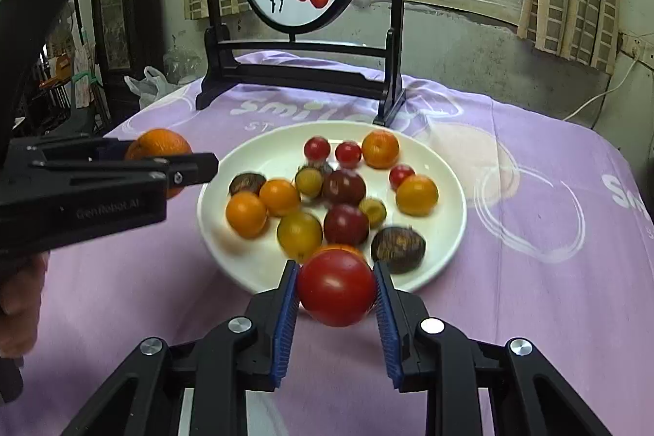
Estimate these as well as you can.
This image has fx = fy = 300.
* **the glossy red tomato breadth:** 3 centimeters
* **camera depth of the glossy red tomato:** 10 centimeters
